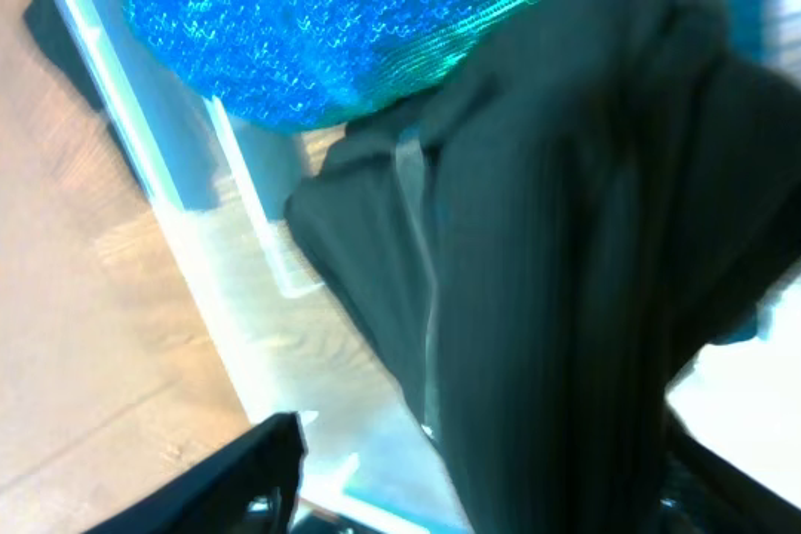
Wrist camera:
How far above or below the gripper's pointing line is the sparkly garment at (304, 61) in the wrist camera image?
Answer:
0.07 m up.
How far must the jaws travel forward to reach the level of the sparkly garment?
Answer:
0.10 m.
Work out how far left or right the sparkly garment is from the claw.
Answer:
0.05 m left.
